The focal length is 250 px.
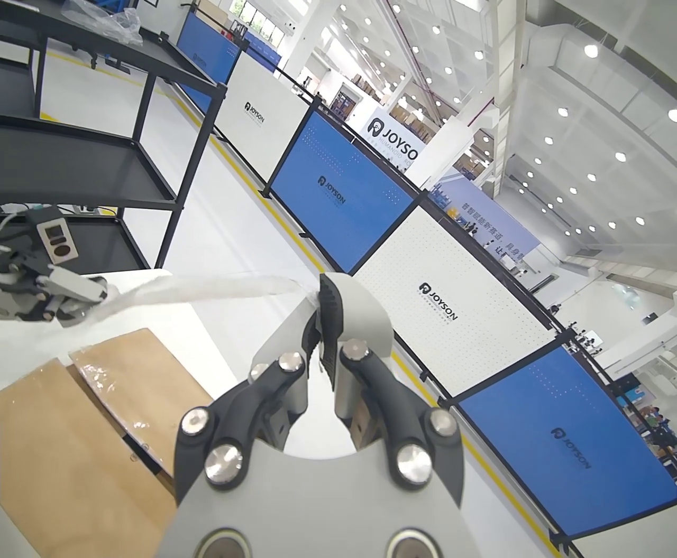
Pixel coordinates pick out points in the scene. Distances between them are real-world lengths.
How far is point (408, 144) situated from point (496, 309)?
3.732m

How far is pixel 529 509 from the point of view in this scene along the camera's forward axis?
189.2cm

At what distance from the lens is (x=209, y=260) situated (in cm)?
159.3

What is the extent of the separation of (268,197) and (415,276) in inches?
66.71

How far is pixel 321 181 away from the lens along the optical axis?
2375 millimetres

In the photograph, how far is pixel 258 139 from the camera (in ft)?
8.854

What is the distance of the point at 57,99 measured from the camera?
190.4 cm

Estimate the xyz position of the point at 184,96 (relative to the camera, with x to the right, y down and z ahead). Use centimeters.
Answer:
(-194.2, -254.9, 330.1)

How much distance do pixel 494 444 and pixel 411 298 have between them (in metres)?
1.338

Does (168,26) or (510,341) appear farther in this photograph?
(168,26)

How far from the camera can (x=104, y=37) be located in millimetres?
399

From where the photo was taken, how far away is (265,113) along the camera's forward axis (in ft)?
8.601

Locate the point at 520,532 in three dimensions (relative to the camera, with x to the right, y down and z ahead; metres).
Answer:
(1.381, 1.761, 1.686)

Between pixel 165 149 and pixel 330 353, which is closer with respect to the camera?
pixel 330 353

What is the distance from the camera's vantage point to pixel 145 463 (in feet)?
1.030

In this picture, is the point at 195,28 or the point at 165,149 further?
the point at 195,28

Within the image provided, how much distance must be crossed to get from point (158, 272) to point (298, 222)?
76.50 inches
